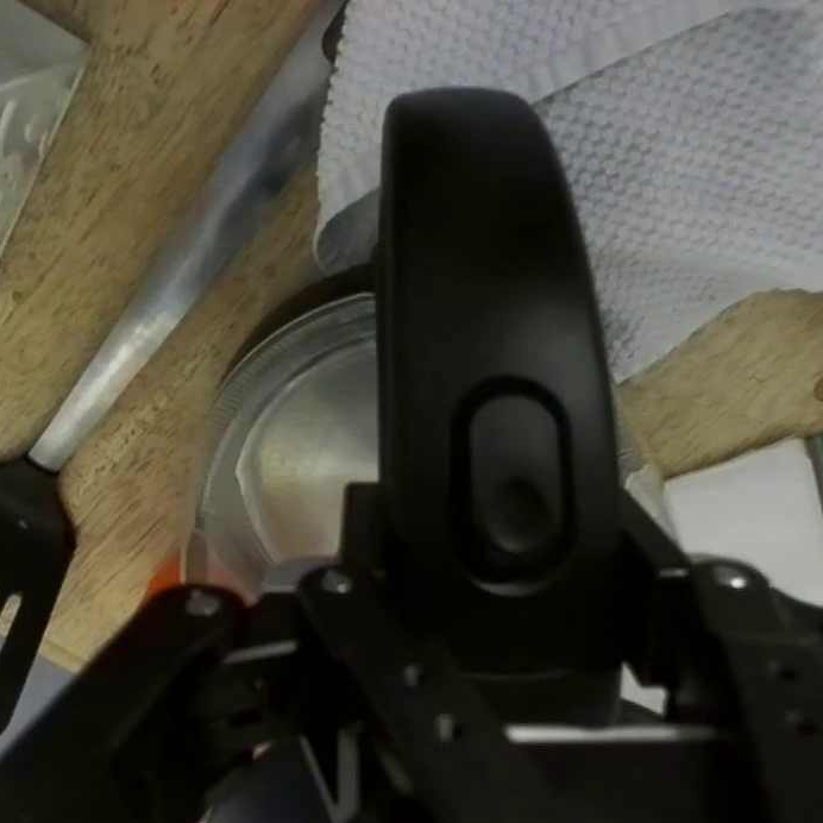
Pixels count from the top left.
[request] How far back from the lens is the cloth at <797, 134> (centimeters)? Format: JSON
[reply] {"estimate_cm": 23.6}
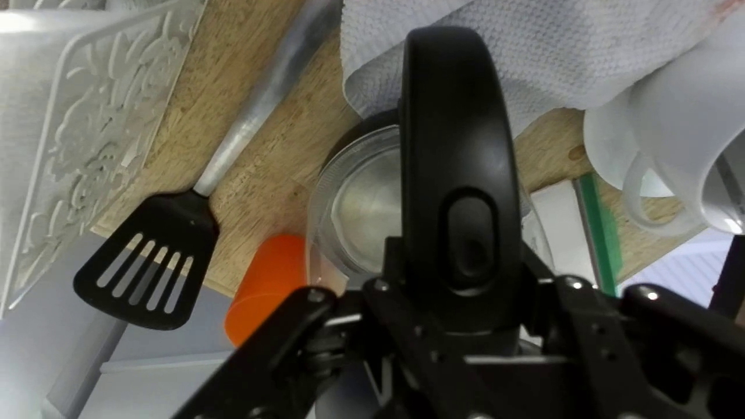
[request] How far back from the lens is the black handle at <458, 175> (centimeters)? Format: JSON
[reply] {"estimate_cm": 13.7}
